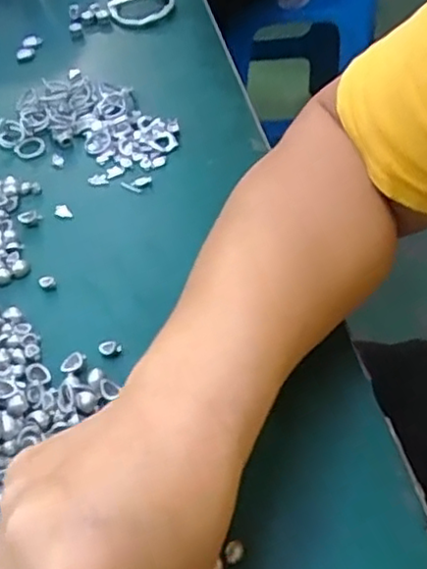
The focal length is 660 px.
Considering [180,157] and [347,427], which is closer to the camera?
[347,427]

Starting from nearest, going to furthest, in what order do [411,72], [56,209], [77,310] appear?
[411,72] < [77,310] < [56,209]

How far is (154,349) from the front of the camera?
27.4cm

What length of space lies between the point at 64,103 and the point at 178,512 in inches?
13.51

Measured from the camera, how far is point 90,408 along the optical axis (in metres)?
0.323

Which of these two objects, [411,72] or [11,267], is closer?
[411,72]

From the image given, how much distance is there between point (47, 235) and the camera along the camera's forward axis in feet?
1.323

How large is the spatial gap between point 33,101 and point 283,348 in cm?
29.8

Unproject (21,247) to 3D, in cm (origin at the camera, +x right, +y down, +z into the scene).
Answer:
(-11.7, -2.2, 39.4)

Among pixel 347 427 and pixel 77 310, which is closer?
pixel 347 427

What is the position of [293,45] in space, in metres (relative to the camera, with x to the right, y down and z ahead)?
(0.171, -0.506, 1.377)

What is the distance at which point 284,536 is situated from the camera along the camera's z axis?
0.950 feet

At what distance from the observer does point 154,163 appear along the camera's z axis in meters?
0.441

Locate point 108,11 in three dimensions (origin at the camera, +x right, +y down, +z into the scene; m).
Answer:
(-0.091, -0.237, 0.550)

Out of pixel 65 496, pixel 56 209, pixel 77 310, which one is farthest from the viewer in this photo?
pixel 56 209

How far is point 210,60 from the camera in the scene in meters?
0.512

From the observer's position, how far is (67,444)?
0.239 meters

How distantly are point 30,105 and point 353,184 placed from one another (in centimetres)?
26.7

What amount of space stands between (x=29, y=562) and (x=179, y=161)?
0.294 meters

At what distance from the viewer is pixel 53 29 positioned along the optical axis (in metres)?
0.548

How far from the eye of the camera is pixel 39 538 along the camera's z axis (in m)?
0.204

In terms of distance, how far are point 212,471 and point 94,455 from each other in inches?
1.61

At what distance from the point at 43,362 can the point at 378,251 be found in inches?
6.98
